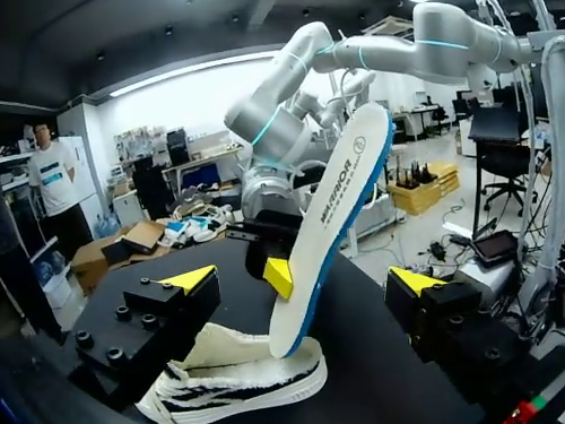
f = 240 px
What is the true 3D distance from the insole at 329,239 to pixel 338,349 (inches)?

8.1 inches

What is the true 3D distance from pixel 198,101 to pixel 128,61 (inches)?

68.7 inches

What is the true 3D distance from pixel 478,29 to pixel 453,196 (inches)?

90.4 inches

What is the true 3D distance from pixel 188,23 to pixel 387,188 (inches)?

166.3 inches

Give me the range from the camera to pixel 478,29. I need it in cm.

Close to 27.1 centimetres.

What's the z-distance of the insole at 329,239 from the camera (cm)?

I'd say 15.5 centimetres.

